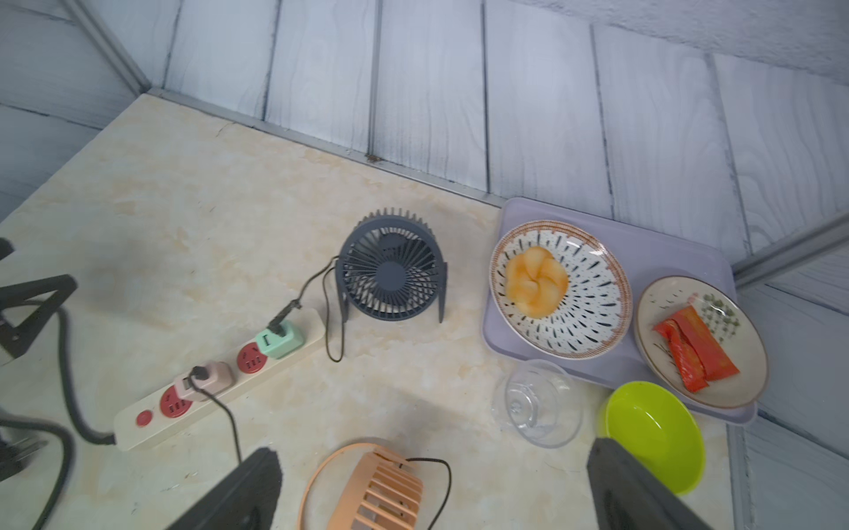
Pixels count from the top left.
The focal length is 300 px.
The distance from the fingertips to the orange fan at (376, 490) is one hundred ninety-two millimetres.
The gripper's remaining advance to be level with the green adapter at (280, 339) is two hundred fifteen millimetres.
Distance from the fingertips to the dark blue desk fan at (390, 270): two hundred seventy-three millimetres.
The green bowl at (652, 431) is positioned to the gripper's right.
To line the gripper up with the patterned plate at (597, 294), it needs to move two hundred sixty-three millimetres to the right.
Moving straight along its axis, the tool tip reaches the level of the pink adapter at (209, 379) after one hundred eighty-one millimetres.
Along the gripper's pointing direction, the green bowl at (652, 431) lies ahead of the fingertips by two hundred one millimetres.
